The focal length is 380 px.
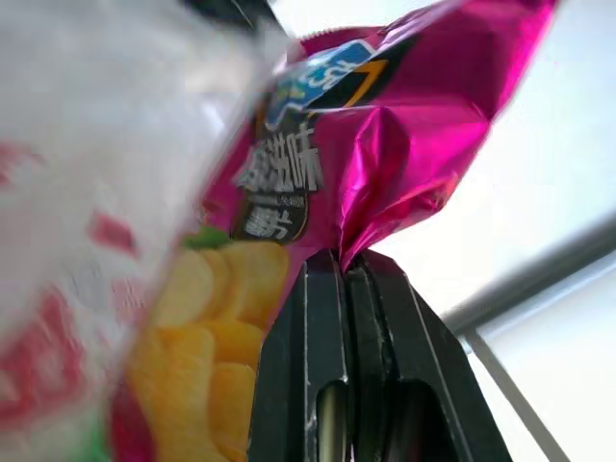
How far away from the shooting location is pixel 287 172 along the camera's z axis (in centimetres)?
12.1

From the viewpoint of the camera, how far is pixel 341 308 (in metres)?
0.069

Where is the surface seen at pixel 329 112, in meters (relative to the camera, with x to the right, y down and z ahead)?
(0.007, -0.031, 0.100)

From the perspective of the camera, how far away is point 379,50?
0.106 m

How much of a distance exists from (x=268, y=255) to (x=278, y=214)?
0.014m

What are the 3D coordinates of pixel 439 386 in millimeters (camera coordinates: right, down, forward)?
(21, 24, 57)

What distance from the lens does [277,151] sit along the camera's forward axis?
128 millimetres

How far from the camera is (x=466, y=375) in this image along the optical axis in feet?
0.197

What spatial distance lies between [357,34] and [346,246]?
3.62 inches

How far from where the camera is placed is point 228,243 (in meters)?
0.135

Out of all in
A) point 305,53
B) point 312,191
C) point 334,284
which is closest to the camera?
point 334,284

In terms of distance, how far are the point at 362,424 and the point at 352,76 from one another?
8.7cm

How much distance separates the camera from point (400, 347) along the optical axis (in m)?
0.062

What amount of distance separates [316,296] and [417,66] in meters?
0.062

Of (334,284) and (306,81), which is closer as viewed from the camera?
(334,284)

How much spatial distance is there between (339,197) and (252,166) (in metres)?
0.062

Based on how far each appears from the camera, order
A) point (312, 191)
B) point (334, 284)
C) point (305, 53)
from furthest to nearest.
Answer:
point (305, 53) → point (312, 191) → point (334, 284)

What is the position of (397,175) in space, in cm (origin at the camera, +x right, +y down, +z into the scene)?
(2.1, -1.2, 8.4)

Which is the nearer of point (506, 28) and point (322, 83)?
point (506, 28)

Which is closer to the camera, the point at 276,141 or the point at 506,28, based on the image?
the point at 506,28

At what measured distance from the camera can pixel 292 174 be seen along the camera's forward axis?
11.9 centimetres

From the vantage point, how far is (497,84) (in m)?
0.081
